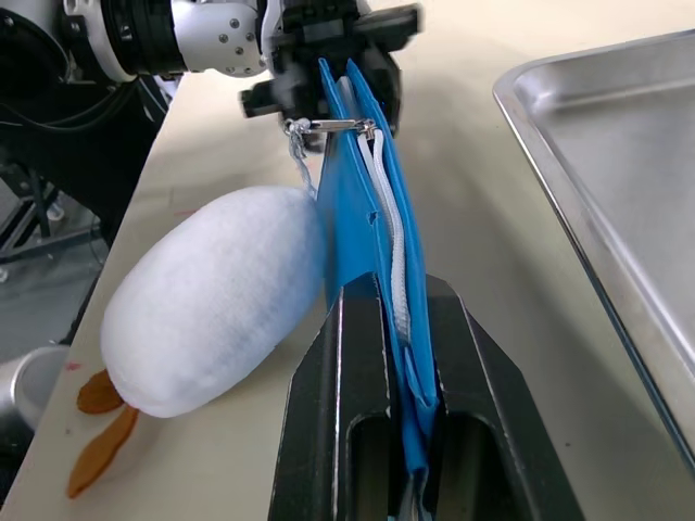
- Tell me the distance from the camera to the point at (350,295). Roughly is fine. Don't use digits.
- Seventy-seven millimetres.
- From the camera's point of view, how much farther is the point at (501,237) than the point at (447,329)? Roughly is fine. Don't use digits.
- One hundred nineteen millimetres.
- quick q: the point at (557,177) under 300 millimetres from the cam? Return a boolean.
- True
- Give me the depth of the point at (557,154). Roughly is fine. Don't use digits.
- Two hundred twenty-five millimetres.
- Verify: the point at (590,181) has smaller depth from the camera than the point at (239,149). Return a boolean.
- True
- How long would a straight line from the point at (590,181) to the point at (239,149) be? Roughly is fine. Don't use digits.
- Two hundred thirty-five millimetres.
